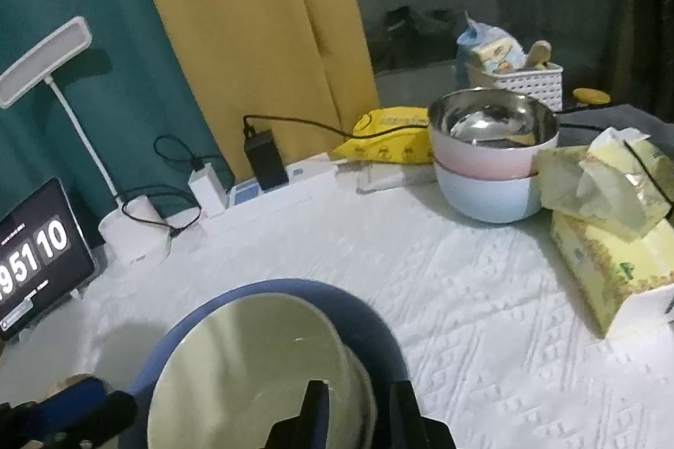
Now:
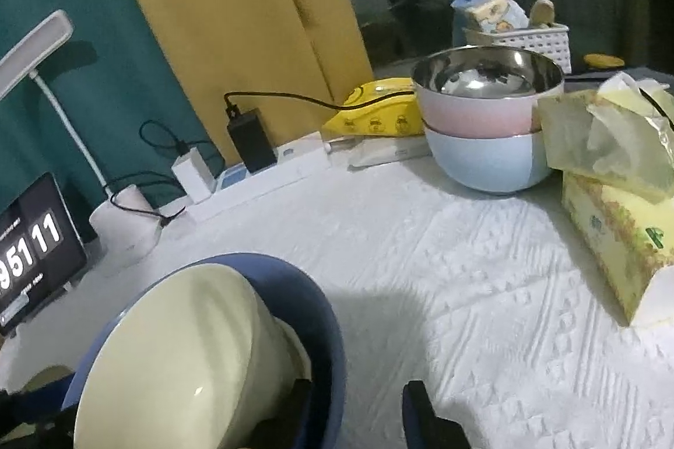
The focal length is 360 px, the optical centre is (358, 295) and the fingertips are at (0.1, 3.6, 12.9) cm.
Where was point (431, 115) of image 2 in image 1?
[442, 156]
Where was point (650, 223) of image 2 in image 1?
[624, 259]
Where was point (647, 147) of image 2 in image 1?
[625, 197]
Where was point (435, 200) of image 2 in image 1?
[440, 227]
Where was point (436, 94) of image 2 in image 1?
[448, 138]
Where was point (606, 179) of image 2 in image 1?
[589, 220]
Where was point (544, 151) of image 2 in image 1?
[539, 192]
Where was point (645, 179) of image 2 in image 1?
[621, 222]
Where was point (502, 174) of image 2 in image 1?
[501, 208]
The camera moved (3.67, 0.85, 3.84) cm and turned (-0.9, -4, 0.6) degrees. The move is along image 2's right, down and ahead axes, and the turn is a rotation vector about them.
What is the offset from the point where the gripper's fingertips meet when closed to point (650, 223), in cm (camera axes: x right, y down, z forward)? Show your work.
In image 1: (624, 259)
Lens distortion: too large to triangulate
Depth ≈ 13.9 cm
Right of the camera ≈ 15.3 cm
Down from the camera ≈ -3.8 cm
Offset = (right, down, depth) - fingertips = (15.3, -3.8, 13.9) - (0.1, 3.6, 12.9) = (15.2, -7.4, 1.0) cm
Would the fingertips close on that exact spot? no
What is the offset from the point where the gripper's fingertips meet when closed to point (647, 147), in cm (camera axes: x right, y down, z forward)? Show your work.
In image 1: (625, 197)
Lens distortion: too large to triangulate
Depth ≈ 13.0 cm
Right of the camera ≈ 15.1 cm
Down from the camera ≈ -7.8 cm
Offset = (right, down, depth) - fingertips = (15.1, -7.8, 13.0) - (0.1, 3.6, 12.9) = (15.0, -11.4, 0.1) cm
Would the fingertips close on that exact spot? no
